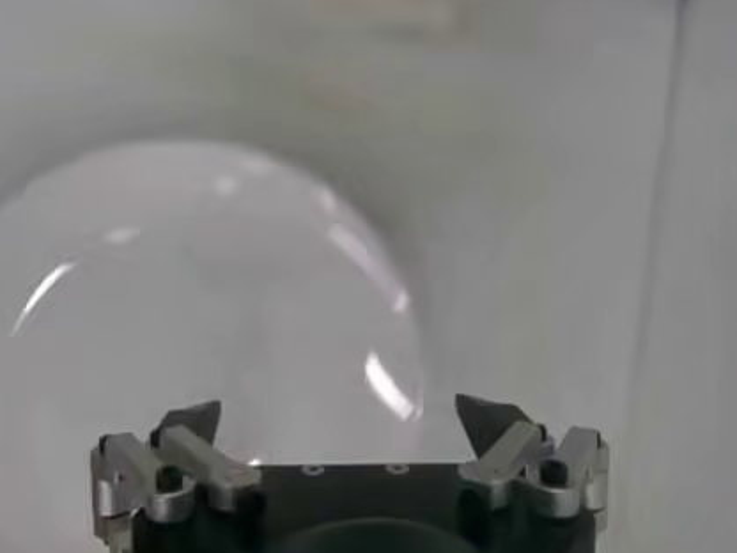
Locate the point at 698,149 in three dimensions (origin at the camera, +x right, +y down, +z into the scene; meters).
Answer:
(0.277, -0.107, 0.517)

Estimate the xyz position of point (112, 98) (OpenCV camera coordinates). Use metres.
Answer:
(-0.157, -0.109, 0.344)

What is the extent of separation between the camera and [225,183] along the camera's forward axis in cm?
35.3

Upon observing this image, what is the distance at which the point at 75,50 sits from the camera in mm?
335

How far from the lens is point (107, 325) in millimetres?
339

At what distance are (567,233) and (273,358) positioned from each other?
0.263 meters

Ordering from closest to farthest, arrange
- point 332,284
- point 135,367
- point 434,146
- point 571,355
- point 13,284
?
1. point 13,284
2. point 135,367
3. point 332,284
4. point 434,146
5. point 571,355

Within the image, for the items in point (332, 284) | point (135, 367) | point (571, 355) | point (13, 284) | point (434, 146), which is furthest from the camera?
point (571, 355)

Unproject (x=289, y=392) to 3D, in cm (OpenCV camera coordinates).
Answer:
(-5.3, 7.7, 38.8)

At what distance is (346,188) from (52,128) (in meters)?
0.191

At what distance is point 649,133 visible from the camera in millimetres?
521

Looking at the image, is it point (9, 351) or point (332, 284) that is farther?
point (332, 284)

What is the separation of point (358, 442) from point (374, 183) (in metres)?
0.181

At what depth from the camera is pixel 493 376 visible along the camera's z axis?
0.465 meters

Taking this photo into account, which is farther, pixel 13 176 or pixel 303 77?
pixel 303 77

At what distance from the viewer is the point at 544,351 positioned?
484mm

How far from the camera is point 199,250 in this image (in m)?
0.359

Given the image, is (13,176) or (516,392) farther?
(516,392)

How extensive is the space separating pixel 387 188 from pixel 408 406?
154 millimetres

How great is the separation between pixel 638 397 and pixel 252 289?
1.169 feet

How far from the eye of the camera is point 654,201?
52.6cm

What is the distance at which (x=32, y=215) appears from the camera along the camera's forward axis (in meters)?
0.306

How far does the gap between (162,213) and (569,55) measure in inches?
13.69
